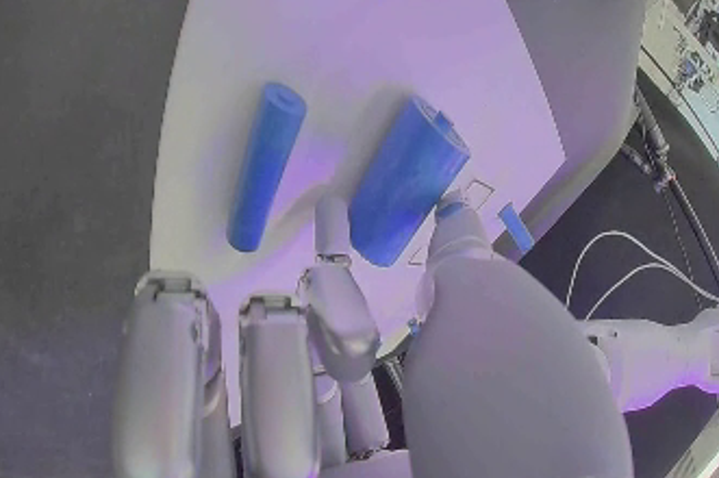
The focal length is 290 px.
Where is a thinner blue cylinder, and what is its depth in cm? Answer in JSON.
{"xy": [266, 164], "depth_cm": 8.2}
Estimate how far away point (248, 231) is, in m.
0.096
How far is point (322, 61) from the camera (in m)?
0.084
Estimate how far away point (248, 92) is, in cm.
7.6
